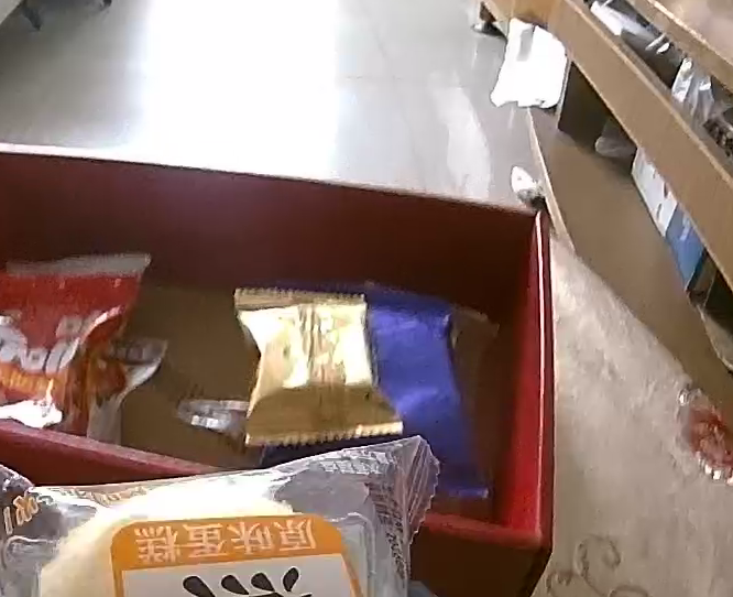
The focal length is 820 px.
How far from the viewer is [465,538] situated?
225mm

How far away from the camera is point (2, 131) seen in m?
1.15

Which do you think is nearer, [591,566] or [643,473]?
[591,566]

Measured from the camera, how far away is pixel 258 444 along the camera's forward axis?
0.847 feet

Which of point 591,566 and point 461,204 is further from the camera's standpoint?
point 461,204

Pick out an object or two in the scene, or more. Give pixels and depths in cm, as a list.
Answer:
- beige floral cloth (646, 544): 30.9 cm
- red box (527, 544): 22.4 cm
- blue packet (423, 380): 29.0 cm
- gold packet (313, 368): 27.5 cm
- red packet (42, 350): 30.6 cm

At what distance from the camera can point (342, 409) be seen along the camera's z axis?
0.874 ft

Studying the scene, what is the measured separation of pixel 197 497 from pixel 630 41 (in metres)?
0.75

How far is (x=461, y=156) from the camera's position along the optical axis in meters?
1.20

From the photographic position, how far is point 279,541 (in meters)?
0.10

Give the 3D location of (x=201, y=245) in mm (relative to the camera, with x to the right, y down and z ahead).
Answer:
(-78, -26, 390)

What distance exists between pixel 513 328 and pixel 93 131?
962 millimetres

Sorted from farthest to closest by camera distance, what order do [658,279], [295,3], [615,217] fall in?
[295,3]
[615,217]
[658,279]

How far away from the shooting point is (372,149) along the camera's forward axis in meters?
1.19

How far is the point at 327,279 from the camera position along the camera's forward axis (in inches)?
15.27

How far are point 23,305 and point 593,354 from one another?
266 mm

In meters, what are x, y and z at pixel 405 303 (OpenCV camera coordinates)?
(0.016, 0.002, 0.333)

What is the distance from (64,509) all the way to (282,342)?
7.26 inches
